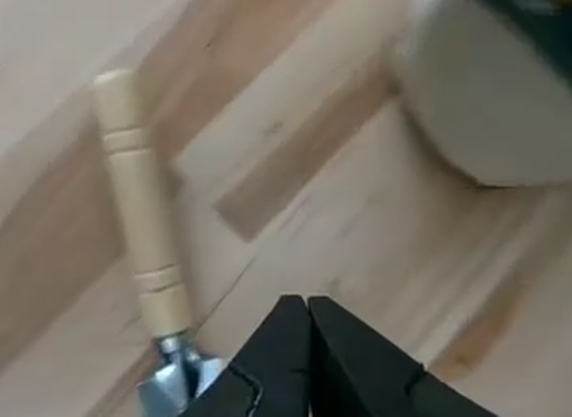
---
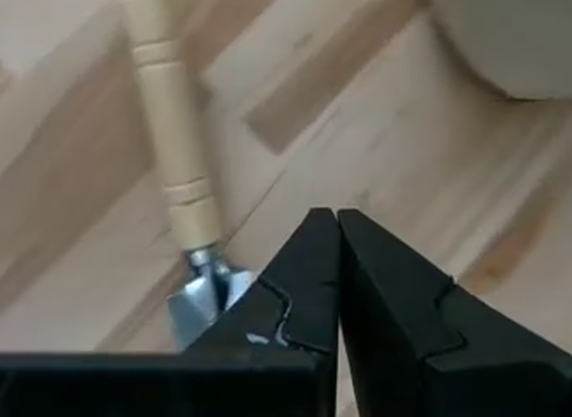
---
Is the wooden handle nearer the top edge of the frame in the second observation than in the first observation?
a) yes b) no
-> a
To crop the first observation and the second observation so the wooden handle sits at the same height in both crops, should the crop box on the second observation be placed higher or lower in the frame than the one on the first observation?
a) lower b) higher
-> b
